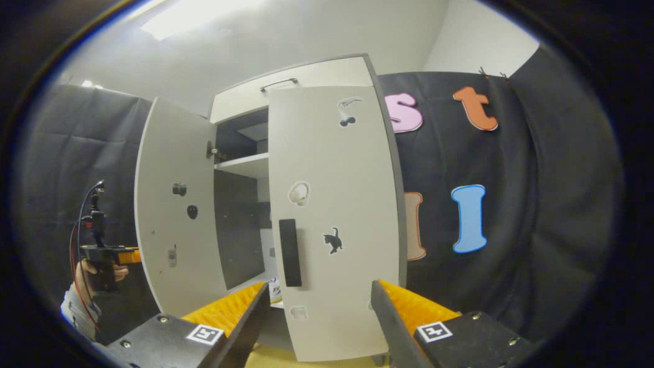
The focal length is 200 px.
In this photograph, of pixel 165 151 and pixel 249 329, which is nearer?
pixel 249 329

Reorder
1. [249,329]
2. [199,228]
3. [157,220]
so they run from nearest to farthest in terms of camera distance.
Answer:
[249,329] < [157,220] < [199,228]

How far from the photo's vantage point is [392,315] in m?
0.087

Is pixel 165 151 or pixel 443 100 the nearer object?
pixel 165 151

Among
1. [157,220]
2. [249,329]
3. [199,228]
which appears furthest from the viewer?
[199,228]

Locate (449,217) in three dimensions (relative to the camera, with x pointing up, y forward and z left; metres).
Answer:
(-0.143, 0.687, -0.500)

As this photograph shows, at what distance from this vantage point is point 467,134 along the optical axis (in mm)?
688

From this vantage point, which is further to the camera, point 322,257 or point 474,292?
point 474,292

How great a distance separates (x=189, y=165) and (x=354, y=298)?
551 millimetres

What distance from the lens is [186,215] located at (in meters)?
0.404

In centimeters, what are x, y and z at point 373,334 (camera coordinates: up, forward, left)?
(-39.8, 33.0, -11.6)

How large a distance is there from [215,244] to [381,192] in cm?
48.0

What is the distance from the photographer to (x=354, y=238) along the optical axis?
388mm

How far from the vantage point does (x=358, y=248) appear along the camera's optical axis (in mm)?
382

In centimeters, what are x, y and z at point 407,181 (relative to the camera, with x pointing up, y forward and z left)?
(1.8, 76.6, -32.9)

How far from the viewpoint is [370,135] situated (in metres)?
0.422

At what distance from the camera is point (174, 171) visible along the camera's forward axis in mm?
381

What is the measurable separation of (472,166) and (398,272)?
0.634 metres

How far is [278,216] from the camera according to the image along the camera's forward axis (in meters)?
0.426

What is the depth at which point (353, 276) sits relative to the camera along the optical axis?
372 millimetres

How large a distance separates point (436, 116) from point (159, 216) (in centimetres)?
105.3

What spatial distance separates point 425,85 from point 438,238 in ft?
2.646

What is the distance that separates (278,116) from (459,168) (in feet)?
2.354
